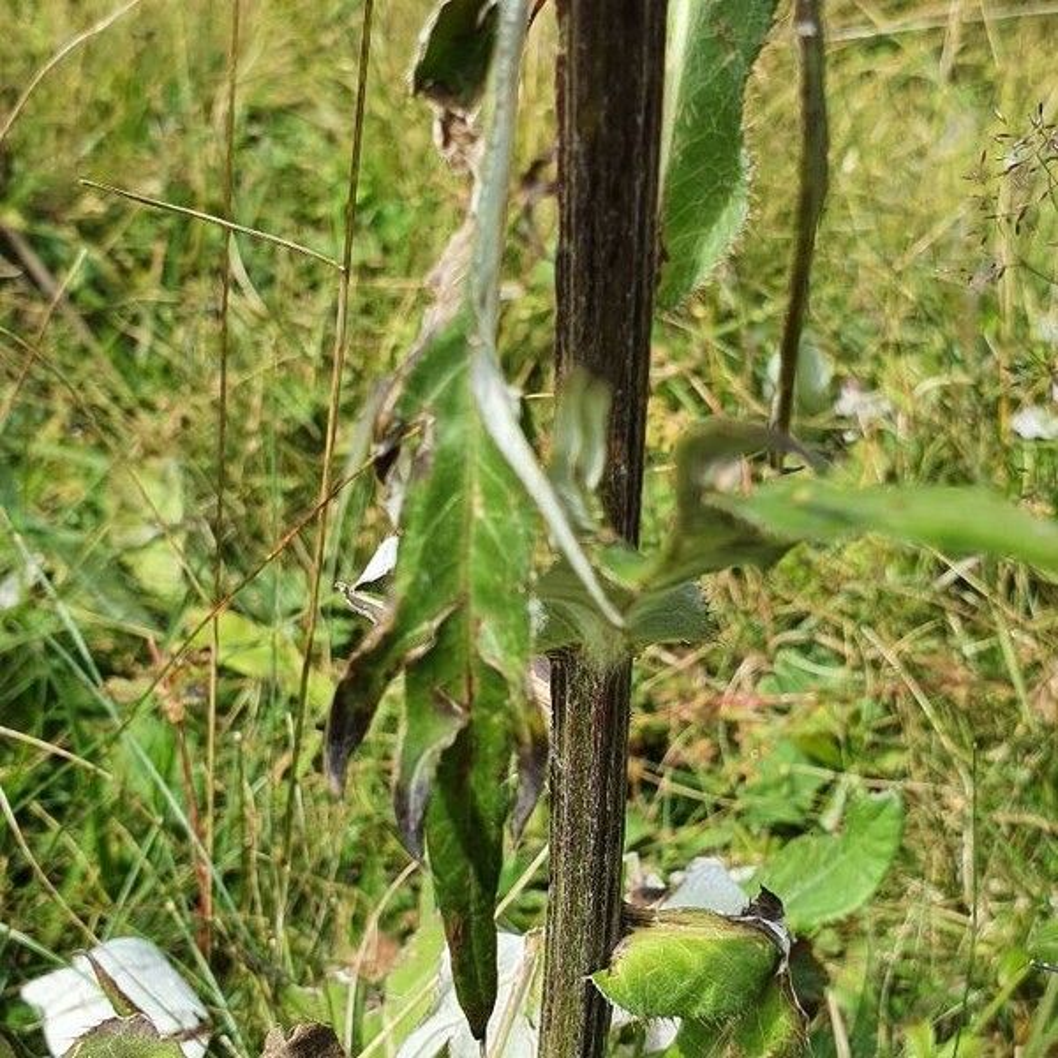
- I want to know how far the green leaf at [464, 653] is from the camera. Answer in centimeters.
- 25.7 cm
